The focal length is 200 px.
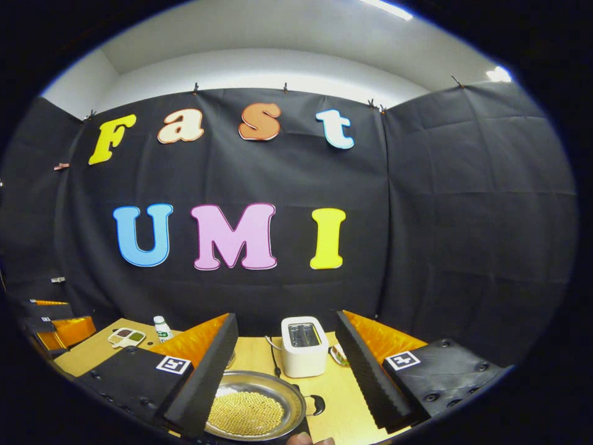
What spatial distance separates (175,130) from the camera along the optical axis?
2.527ft

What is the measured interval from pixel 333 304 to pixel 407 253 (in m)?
0.477

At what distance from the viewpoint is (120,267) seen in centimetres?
65.4

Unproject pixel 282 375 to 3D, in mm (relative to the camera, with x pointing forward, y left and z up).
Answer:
(452, 33, -549)

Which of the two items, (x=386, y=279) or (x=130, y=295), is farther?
(x=386, y=279)

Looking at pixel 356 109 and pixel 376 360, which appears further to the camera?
pixel 356 109

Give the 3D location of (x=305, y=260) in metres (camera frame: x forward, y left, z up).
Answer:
(0.905, -0.043, -0.199)

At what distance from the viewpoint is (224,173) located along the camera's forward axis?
0.842 metres

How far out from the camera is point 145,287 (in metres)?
0.699

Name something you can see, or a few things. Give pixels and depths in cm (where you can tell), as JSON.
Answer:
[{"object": "toaster", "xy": [304, 346], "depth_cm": 44.6}, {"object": "pot", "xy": [253, 409]}, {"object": "handle", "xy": [317, 405]}]

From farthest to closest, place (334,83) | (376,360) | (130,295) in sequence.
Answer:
(334,83)
(130,295)
(376,360)

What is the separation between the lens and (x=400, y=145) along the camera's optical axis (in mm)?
919

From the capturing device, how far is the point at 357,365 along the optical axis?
0.255 feet

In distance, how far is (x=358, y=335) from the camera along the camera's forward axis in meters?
0.095

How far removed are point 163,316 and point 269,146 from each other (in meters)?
1.103

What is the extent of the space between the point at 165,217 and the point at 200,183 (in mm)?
244

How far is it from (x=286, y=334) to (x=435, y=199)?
0.870 m

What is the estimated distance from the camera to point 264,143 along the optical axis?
89.7cm
